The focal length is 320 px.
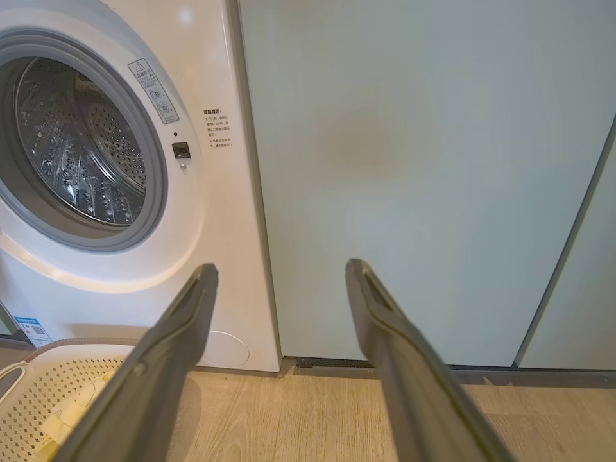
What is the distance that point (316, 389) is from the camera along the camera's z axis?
629 mm

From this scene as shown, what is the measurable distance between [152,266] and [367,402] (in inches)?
18.75

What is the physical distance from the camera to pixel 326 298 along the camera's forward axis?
1.700ft

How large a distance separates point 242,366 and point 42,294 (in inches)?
16.72

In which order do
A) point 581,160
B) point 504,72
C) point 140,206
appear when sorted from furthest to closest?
1. point 140,206
2. point 581,160
3. point 504,72

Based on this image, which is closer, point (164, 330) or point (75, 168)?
point (164, 330)

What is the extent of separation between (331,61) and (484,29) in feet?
0.512

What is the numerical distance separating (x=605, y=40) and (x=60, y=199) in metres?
0.813

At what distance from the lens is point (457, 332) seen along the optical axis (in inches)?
21.29

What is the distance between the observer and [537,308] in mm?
504

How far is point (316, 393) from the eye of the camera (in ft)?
2.040

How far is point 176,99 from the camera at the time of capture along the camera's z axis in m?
0.384

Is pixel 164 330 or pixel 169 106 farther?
pixel 169 106

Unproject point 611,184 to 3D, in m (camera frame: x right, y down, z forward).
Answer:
(0.373, -0.057, 0.400)

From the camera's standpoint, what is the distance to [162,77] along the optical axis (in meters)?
0.370

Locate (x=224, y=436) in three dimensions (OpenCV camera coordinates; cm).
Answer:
(-15.0, 36.9, 54.8)

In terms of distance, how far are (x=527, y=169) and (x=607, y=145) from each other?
89 millimetres

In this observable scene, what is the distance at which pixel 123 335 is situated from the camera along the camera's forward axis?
61.5 cm

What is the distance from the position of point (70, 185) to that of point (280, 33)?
468 millimetres

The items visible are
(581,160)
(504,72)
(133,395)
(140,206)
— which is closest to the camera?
(133,395)

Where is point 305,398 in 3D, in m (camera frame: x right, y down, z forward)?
(-0.006, 0.325, 0.612)

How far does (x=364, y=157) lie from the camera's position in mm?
396

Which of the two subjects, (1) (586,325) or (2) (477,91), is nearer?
(2) (477,91)
